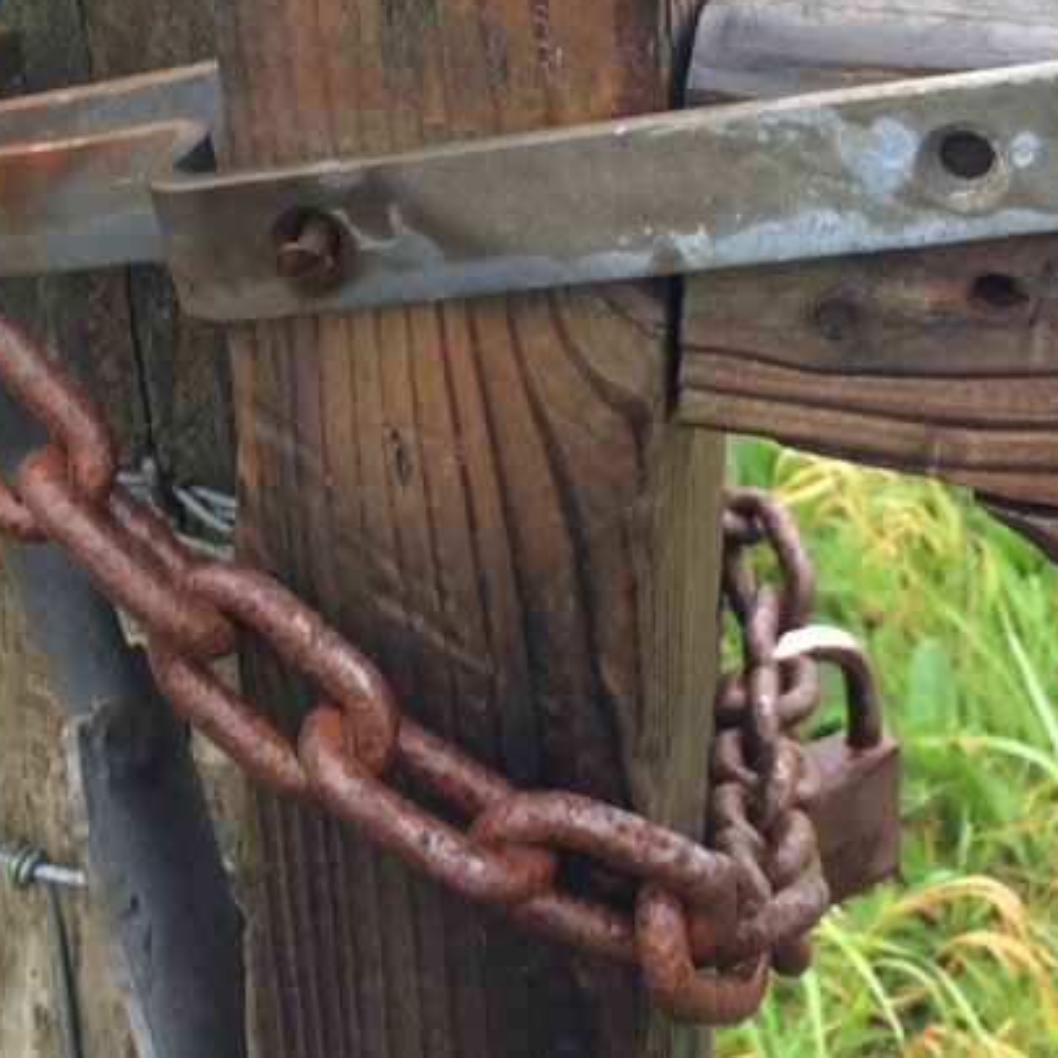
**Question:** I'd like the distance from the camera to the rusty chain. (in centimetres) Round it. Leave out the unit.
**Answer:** 63

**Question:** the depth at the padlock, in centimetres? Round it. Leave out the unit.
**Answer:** 80

